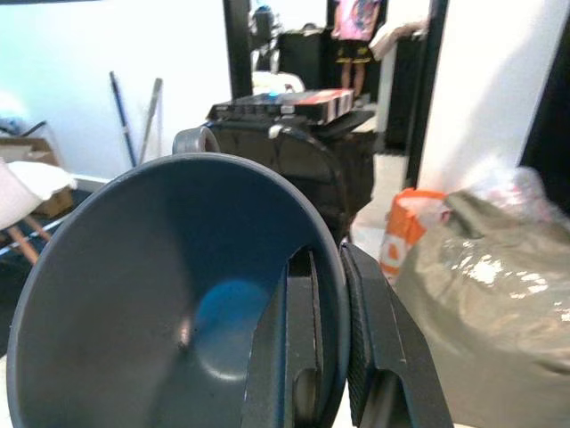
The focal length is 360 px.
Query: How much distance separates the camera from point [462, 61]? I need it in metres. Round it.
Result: 1.07 m
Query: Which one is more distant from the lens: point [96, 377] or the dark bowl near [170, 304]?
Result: the dark bowl near [170, 304]
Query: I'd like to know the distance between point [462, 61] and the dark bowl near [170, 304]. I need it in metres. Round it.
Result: 1.18 m
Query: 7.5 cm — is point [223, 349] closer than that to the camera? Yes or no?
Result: no
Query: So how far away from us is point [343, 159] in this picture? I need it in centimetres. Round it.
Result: 88 cm
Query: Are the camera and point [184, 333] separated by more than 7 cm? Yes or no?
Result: yes
